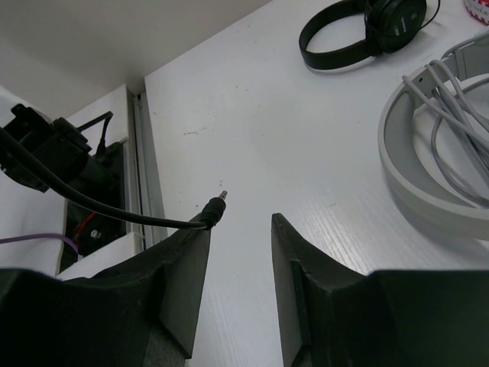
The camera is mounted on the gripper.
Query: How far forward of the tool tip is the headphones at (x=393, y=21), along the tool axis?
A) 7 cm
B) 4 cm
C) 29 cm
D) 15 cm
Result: C) 29 cm
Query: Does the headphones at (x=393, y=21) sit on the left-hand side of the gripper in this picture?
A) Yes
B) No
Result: B) No
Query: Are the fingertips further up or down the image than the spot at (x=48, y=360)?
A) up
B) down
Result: A) up
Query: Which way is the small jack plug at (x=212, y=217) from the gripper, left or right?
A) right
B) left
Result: B) left
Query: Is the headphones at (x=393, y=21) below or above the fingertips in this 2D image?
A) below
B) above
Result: B) above
